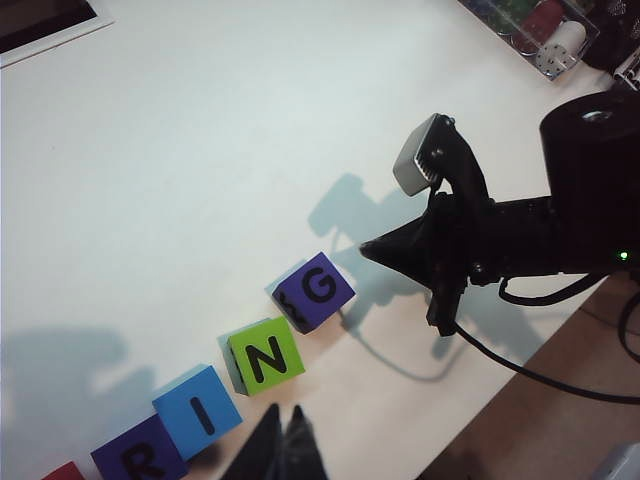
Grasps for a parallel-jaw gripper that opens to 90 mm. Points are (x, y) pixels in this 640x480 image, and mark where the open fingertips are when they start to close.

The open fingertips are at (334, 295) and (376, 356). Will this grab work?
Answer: No

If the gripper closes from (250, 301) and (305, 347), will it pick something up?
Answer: No

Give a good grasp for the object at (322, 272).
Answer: [[290, 265], [332, 325]]

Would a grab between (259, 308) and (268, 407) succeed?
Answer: Yes

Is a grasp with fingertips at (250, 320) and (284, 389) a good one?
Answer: Yes

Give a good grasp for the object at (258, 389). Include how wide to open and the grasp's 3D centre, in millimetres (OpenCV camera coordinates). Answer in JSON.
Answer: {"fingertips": [[224, 372], [300, 340]], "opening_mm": 71, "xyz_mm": [-57, 102, 401]}

